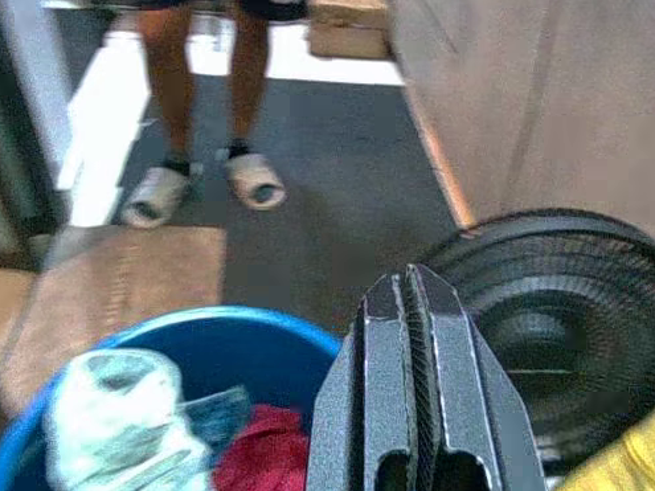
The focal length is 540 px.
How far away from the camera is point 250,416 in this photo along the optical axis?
0.534 meters

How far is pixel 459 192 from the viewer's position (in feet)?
4.354

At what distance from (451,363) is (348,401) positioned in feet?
0.053

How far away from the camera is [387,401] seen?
0.074 meters

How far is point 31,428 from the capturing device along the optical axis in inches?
15.95

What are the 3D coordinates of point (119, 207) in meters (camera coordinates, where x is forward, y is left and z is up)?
(1.250, 0.480, 0.089)

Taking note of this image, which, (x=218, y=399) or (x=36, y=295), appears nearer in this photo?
(x=218, y=399)

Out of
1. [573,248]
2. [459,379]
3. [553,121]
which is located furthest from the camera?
[553,121]

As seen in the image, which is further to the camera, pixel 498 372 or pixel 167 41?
pixel 167 41

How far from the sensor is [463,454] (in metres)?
0.067

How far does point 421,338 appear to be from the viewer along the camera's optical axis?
0.085 m

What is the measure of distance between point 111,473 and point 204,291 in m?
0.700

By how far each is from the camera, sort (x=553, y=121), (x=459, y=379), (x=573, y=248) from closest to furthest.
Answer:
(x=459, y=379) → (x=573, y=248) → (x=553, y=121)

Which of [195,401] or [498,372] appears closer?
[498,372]

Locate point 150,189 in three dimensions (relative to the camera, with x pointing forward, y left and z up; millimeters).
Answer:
(1209, 397, 125)

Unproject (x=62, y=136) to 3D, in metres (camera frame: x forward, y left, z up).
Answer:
(1.184, 0.583, 0.240)

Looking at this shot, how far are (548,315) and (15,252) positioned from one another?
39.58 inches

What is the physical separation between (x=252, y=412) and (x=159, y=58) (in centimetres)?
75.9

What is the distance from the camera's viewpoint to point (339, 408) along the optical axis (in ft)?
0.251

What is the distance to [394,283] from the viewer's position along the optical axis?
98 millimetres

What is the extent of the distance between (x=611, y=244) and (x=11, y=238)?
1043 mm

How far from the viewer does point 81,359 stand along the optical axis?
42.6 cm

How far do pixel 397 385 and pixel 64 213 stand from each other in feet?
4.113
